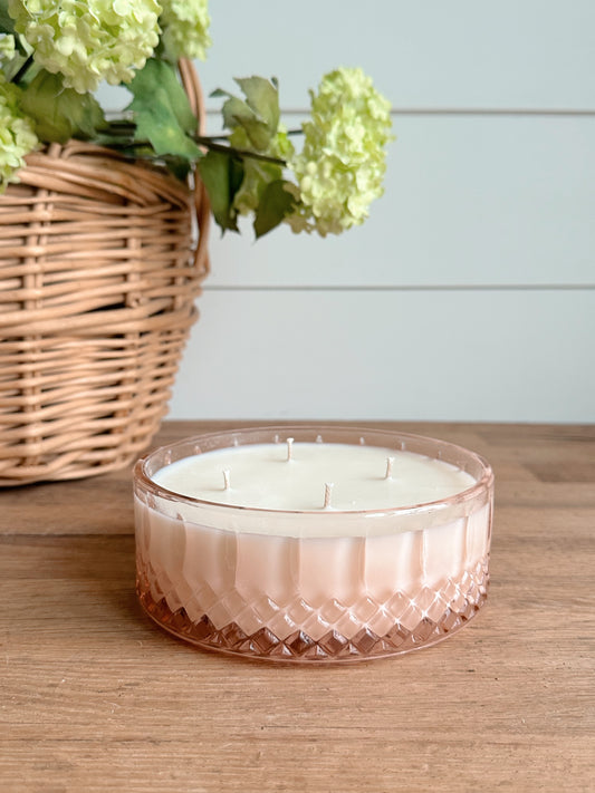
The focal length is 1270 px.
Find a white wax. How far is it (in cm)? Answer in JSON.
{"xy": [312, 477], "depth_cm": 61.3}
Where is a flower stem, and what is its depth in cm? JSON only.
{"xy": [237, 151], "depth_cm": 73.5}
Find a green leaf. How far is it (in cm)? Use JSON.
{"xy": [163, 112], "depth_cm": 71.0}
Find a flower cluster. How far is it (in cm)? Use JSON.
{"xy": [341, 153], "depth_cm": 69.7}
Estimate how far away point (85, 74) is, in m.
0.643
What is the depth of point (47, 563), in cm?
64.5
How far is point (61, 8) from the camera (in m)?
0.622
